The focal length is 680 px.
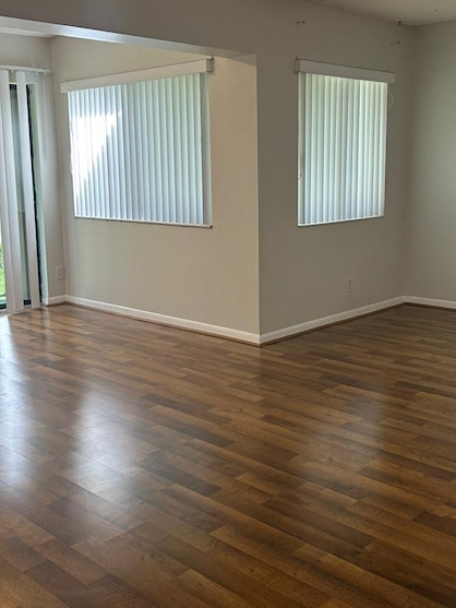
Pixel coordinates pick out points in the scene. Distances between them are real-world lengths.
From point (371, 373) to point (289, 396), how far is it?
27.7 inches

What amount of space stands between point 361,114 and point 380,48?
0.59 meters

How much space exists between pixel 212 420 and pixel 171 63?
3006 millimetres

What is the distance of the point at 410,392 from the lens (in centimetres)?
410

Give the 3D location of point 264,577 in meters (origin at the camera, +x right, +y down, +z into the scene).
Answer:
(0.12, 0.92, 2.35)

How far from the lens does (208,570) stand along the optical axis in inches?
94.1

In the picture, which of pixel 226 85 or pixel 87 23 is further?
pixel 226 85

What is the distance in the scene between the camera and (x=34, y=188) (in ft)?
21.5

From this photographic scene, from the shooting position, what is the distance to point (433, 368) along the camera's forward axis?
15.0 ft

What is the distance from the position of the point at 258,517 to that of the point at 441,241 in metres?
4.25

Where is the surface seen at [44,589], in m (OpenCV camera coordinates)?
(-0.61, 0.94, 2.30)

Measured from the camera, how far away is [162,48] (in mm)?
4428

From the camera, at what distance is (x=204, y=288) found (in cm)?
549

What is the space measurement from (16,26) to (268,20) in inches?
74.8

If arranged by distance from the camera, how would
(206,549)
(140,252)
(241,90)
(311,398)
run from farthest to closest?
(140,252)
(241,90)
(311,398)
(206,549)

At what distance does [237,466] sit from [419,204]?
4035 millimetres

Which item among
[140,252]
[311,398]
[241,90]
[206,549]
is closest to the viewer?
[206,549]

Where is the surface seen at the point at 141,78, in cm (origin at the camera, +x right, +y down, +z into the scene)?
(-72, -188, 559)

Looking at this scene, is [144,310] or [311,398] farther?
[144,310]

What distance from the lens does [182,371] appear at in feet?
15.0

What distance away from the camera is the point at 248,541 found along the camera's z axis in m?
2.56

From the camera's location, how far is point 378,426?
3.60m

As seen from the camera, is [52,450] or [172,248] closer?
[52,450]
